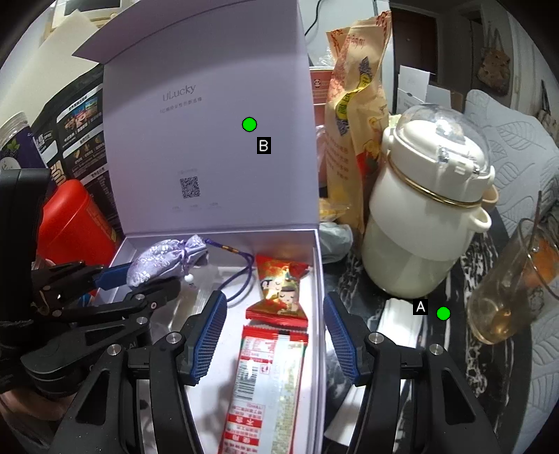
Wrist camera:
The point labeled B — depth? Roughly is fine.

Around 0.15 metres.

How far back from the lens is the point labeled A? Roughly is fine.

Somewhere near 0.16 metres.

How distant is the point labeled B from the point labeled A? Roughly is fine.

About 0.25 metres, straight-line.

